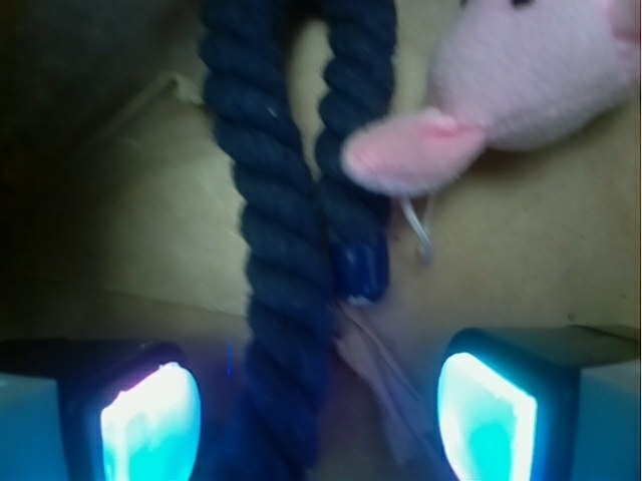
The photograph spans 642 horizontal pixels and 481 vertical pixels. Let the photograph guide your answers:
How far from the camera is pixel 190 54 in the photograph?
8.9 centimetres

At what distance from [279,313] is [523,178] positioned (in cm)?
7.4

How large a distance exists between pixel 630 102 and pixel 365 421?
0.117m

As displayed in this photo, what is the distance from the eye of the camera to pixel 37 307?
9.3cm

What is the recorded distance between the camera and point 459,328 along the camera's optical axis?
0.281ft

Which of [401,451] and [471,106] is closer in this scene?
[471,106]

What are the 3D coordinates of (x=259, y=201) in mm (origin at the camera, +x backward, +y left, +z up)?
(-67, 9, 9)

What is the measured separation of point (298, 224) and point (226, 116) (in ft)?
0.089

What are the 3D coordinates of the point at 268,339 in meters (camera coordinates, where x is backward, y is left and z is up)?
(-0.063, 0.007, -0.018)

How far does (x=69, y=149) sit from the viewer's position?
0.298ft

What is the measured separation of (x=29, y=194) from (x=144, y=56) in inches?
2.08

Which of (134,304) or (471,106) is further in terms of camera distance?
(134,304)

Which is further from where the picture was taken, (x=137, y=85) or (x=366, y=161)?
(x=137, y=85)

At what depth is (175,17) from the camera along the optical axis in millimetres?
87

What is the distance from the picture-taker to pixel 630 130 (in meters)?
0.083

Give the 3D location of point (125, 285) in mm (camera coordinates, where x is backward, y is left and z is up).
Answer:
(-91, 50, -11)

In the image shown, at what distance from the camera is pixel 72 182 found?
0.092m

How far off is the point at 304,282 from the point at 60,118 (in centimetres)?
8.3

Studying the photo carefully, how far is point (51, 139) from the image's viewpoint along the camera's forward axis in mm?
88

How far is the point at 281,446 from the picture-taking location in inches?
2.27

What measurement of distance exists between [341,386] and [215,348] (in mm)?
35
